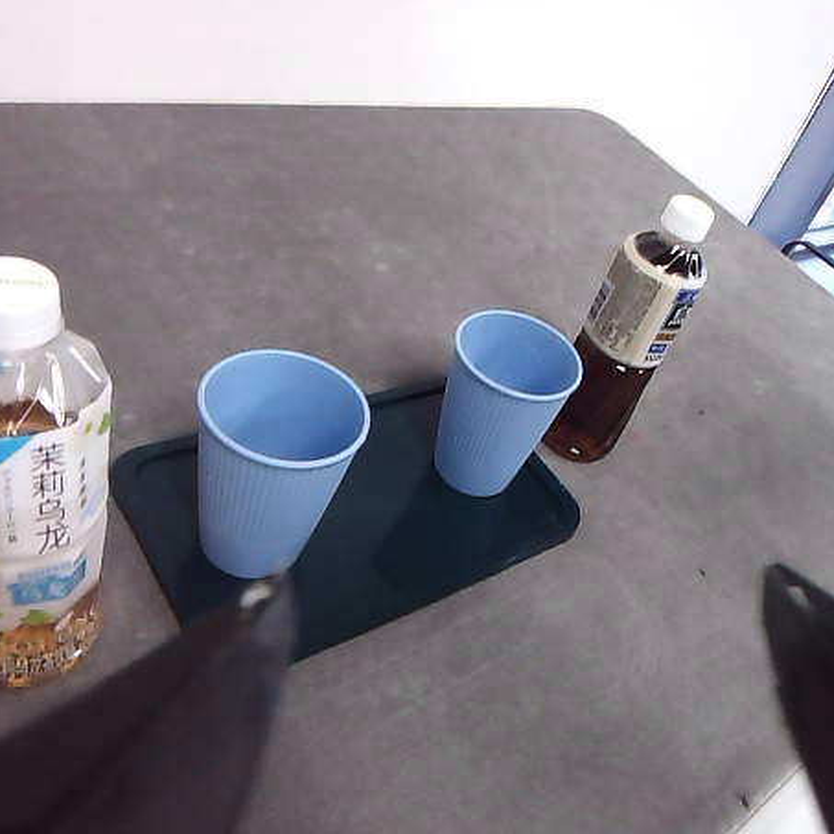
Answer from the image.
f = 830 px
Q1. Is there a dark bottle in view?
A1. Yes

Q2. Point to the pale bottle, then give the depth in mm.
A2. (17, 475), 303 mm

